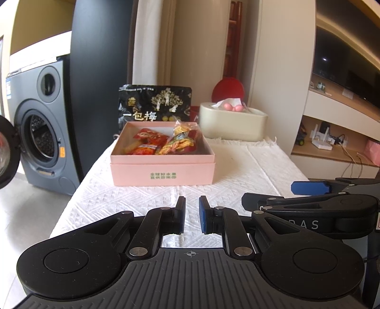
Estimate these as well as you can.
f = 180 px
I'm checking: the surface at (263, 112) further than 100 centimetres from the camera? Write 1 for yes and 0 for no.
0
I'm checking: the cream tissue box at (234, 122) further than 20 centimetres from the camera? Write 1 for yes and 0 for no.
1
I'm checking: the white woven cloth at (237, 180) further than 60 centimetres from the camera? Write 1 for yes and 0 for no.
0
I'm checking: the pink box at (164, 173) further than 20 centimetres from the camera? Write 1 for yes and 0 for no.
1
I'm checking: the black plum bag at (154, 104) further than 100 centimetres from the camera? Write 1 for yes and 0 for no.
0
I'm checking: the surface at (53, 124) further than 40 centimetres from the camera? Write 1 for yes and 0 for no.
1
